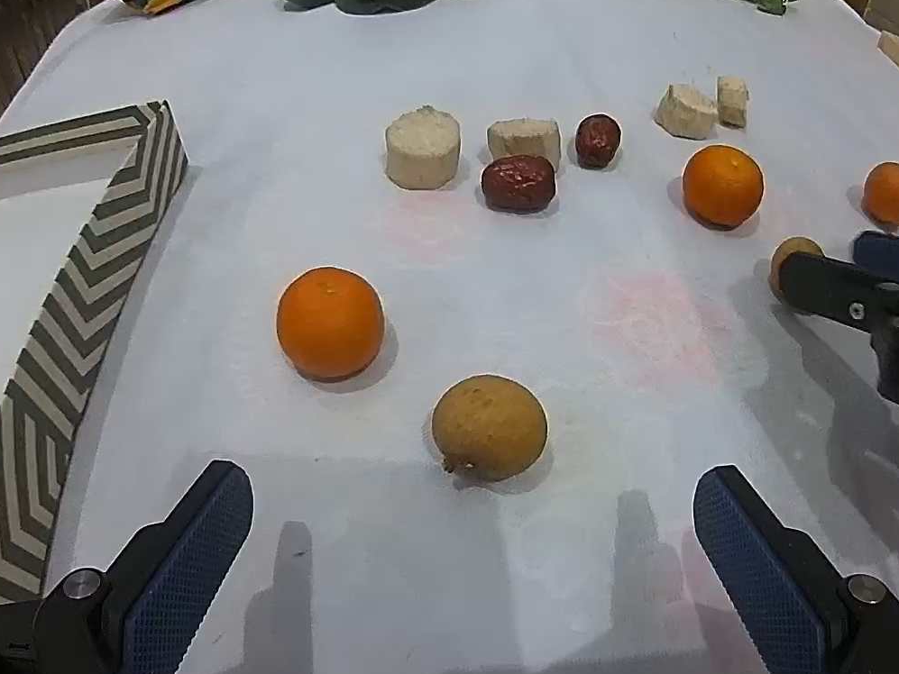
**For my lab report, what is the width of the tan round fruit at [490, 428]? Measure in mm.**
I'd say 27 millimetres.

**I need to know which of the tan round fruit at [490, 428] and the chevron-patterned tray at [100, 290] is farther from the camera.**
The chevron-patterned tray.

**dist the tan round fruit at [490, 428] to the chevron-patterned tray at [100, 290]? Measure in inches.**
About 5.4 inches, straight-line.

